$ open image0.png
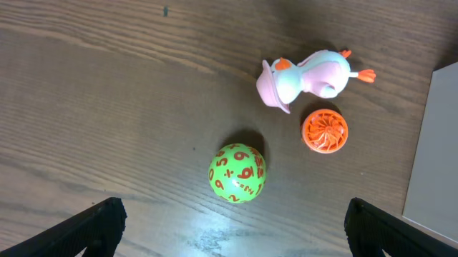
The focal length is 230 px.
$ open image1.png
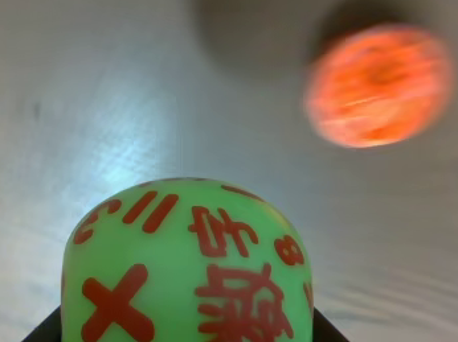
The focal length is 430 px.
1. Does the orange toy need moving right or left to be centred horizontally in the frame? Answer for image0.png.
left
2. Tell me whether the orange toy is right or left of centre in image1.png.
right
